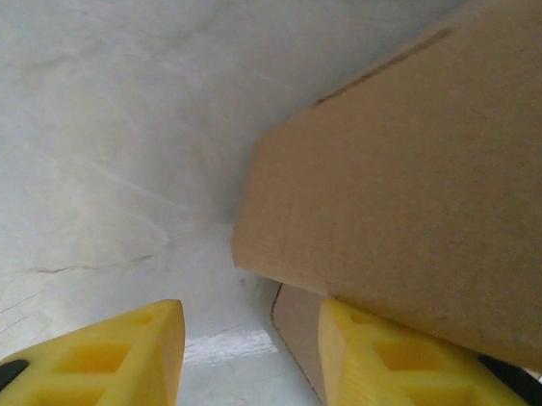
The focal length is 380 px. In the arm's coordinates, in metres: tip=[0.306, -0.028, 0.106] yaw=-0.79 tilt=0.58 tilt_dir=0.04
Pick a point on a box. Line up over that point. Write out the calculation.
Box: pixel (402, 199)
Going straight down, the gripper lands at: (172, 247)
Offset right in the picture ≈ 0.028 m
Offset up in the picture ≈ 0.030 m
Picture right, in the arm's axes = (cos(yaw), sin(yaw)) = (cos(-0.79), sin(-0.79)) = (0.704, -0.710)
Picture up, in the arm's axes = (-sin(yaw), cos(yaw)) = (0.710, 0.704)
Move = offset right × picture right + offset up × picture up = 0.028 × (0.704, -0.710) + 0.030 × (0.710, 0.704) = (0.041, 0.001) m
Target = tip + move = (0.306, -0.028) + (0.041, 0.001) = (0.347, -0.027) m
Distance to move = √(0.041² + 0.001²) = 0.041 m
Lined up before the move (within 0.02 m)? 0.041 ≥ 0.02, so no
